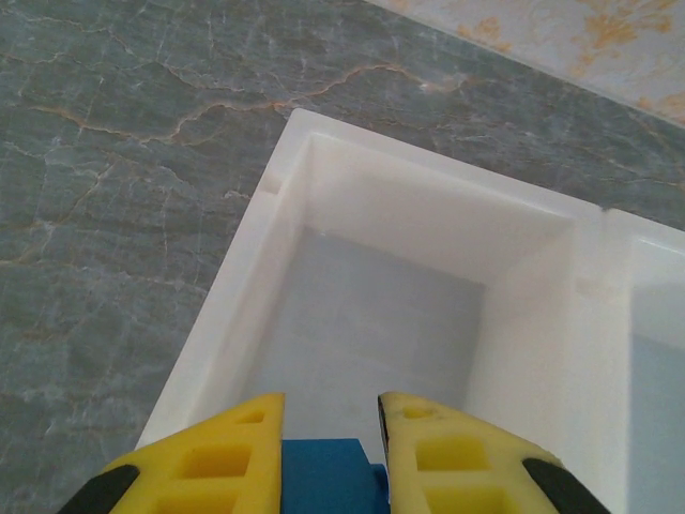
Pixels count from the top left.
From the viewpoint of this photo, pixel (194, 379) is 0.118m away.
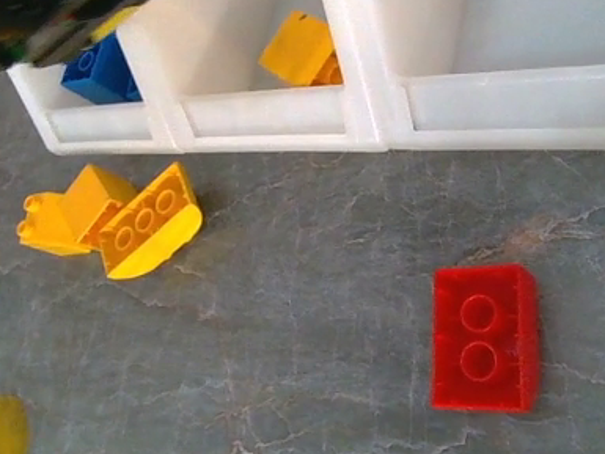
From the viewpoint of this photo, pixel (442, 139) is 0.225m away.
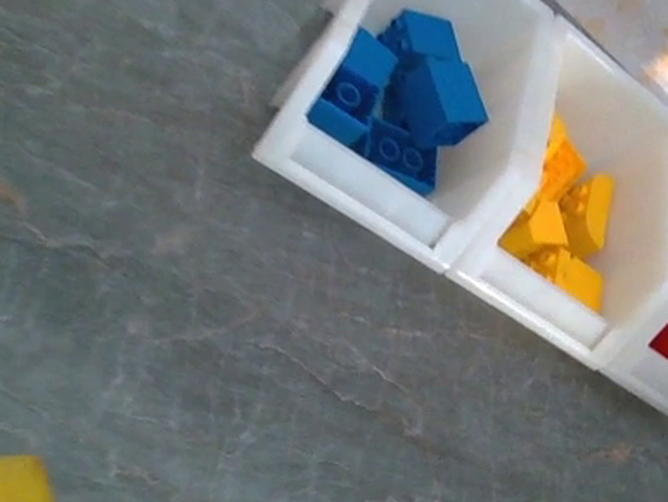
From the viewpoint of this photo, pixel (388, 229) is 0.350m away.
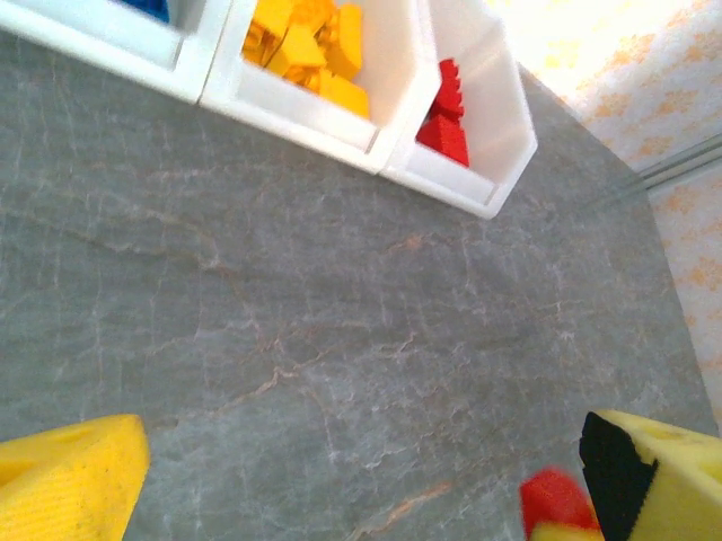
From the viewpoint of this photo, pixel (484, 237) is 0.398m away.
